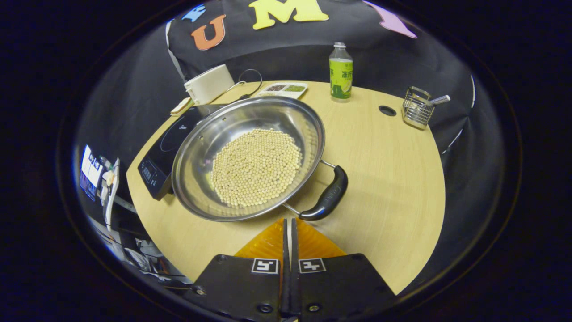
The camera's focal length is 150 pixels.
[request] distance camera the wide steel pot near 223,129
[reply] 11 inches.
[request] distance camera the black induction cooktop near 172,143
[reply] 12 inches.
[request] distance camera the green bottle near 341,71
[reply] 11 inches.
